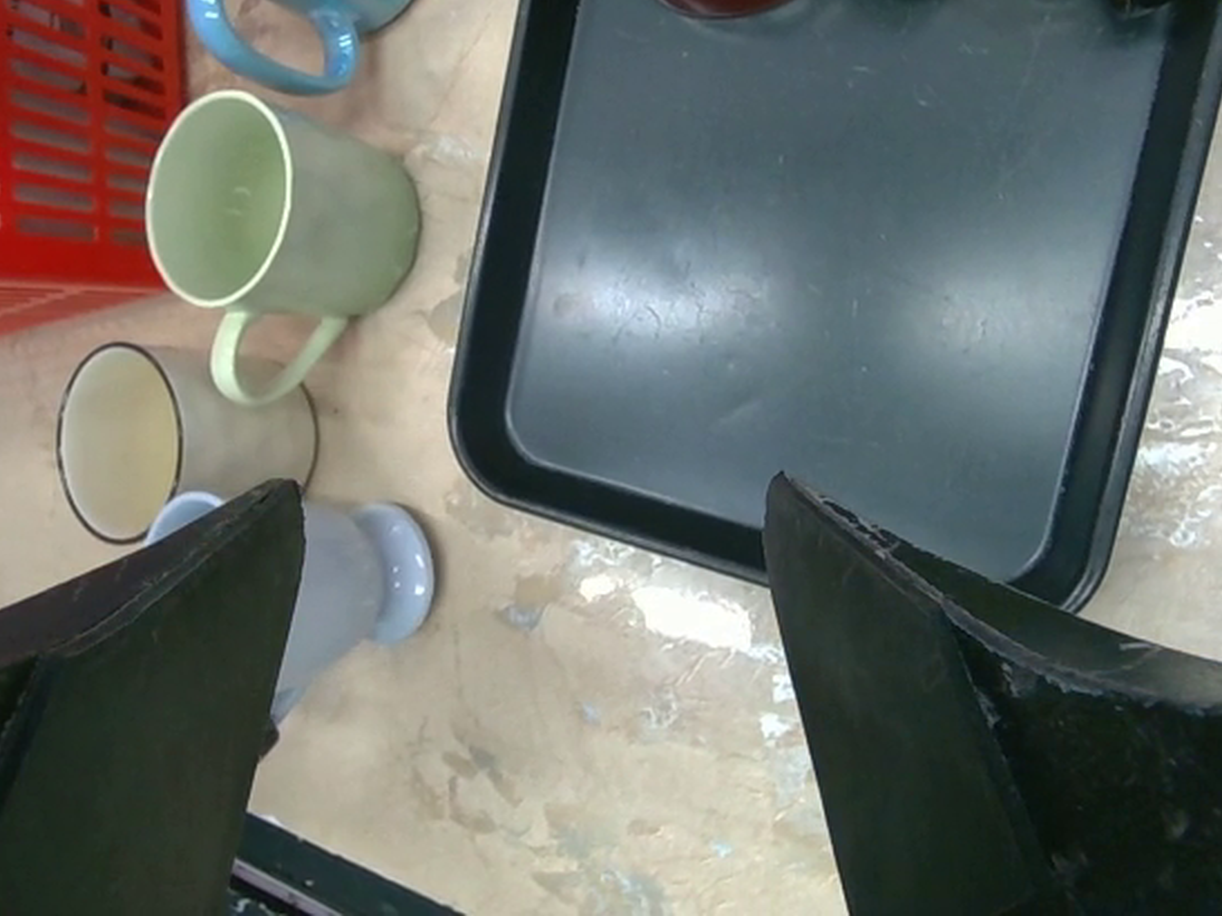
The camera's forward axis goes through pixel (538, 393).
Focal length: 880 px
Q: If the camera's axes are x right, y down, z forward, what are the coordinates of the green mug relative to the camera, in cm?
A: [-13.8, -6.8, 40.7]
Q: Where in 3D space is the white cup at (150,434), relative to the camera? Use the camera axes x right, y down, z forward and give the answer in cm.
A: [-19.1, 2.0, 43.1]
